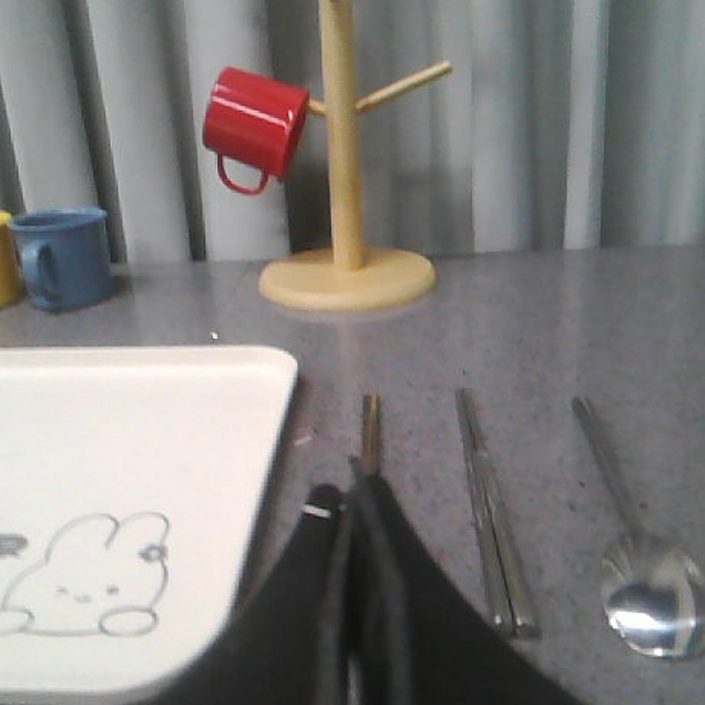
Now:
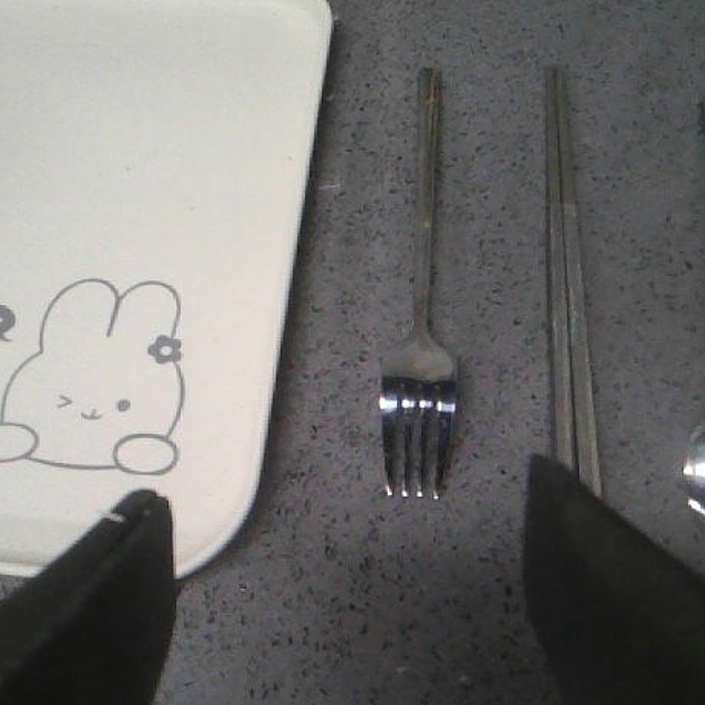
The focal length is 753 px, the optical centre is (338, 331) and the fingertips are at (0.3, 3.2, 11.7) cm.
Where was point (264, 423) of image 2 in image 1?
[233, 594]
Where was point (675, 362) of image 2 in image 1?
[583, 540]
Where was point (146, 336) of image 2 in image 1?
[138, 545]
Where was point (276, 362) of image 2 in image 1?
[246, 555]
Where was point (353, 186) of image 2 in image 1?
[314, 455]
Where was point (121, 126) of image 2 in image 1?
[131, 432]
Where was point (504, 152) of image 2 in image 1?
[430, 432]
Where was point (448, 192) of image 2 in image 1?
[388, 454]
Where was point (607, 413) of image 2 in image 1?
[532, 574]
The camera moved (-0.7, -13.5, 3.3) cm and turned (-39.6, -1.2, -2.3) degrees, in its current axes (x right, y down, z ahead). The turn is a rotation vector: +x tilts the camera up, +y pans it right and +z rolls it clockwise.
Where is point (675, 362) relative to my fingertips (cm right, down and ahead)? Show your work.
Same point in image 1: (583, 540)
Lens distortion: small
With the camera's turn undone = (583, 540) rotated by (39.6, 1.2, 2.3) degrees = (616, 5)
Shift in y = 5 − 362 = -357 px
Pixels from centre = 5 − 331 = -326 px
Depth = (focal length × move down − pixels from centre × move ahead) / shift = (753 × (-13.5) − (-326) × 3.3) / (-357) = (-10165.5 − (-1075.8)) / (-357) = -9089.7 / (-357) = 25.5 cm
Right of the camera = (x − centre x) × depth / focal length = (675 − 338) × 25.5 / 753 = 11.4 cm
Down from the camera = (y − centre y) × depth / focal length = (362 − 331) × 25.5 / 753 = 1.0 cm
Offset = (right, down, depth) − fingertips = (11.4, 1.0, 25.5) − (0.3, 3.2, 11.7) = (11.1, -2.2, 13.8) cm
Is that point where the fingertips would close? no
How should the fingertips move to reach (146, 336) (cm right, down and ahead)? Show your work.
Same point in image 1: (138, 545)
Lens distortion: small
With the camera's turn undone = (138, 545) rotated by (39.6, 1.2, 2.3) degrees = (147, -8)
Shift in y = -8 − 336 = -344 px
Pixels from centre = -8 − 331 = -339 px
Depth = (focal length × move down − pixels from centre × move ahead) / shift = (753 × (-13.5) − (-339) × 3.3) / (-344) = (-10165.5 − (-1118.7)) / (-344) = -9046.8 / (-344) = 26.3 cm
Right of the camera = (x − centre x) × depth / focal length = (146 − 338) × 26.3 / 753 = -6.7 cm
Down from the camera = (y − centre y) × depth / focal length = (336 − 331) × 26.3 / 753 = 0.2 cm
Offset = (right, down, depth) − fingertips = (-6.7, 0.2, 26.3) − (0.3, 3.2, 11.7) = (-7.0, -3.0, 14.6) cm
Is that point where the fingertips would close? no
